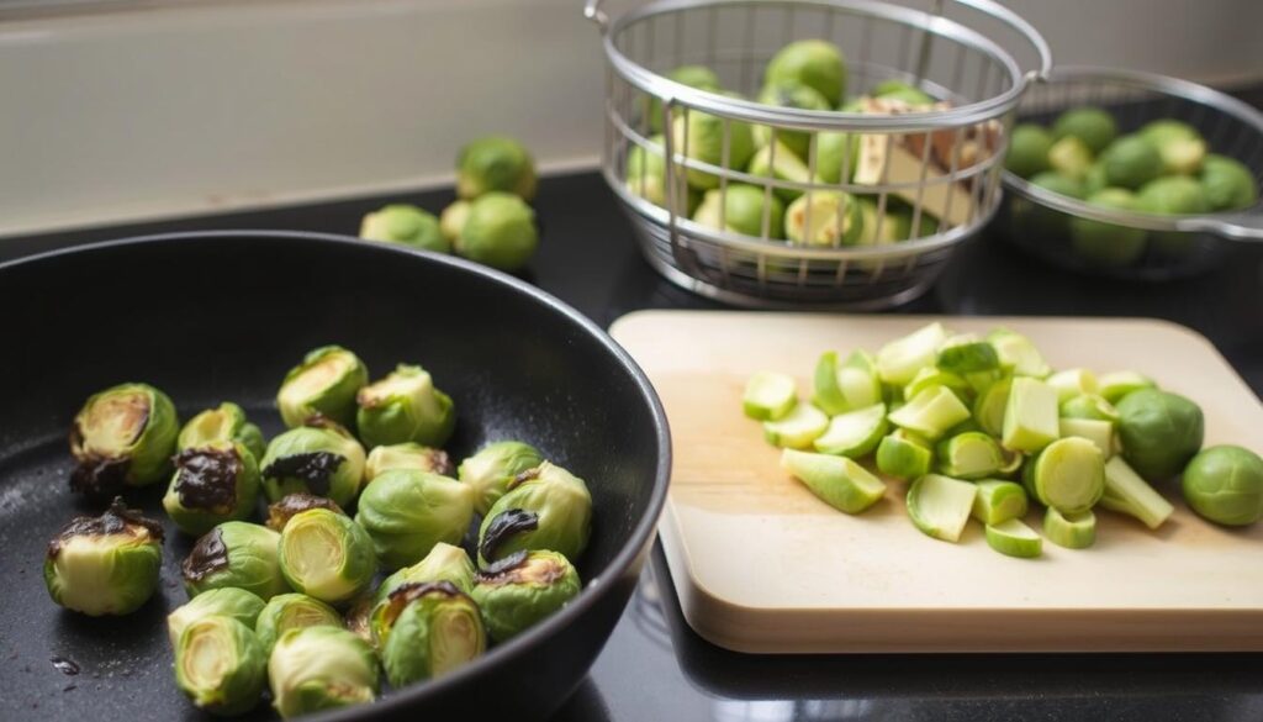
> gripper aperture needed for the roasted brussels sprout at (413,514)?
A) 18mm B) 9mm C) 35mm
C
